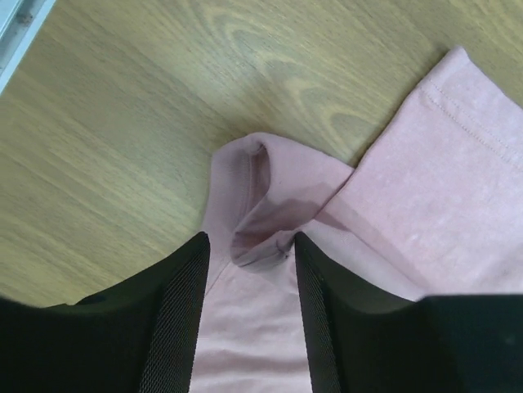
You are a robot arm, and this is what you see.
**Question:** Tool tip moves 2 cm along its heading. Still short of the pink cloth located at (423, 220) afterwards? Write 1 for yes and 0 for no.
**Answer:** 1

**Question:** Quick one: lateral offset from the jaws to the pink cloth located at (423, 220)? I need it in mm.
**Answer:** 103 mm right.

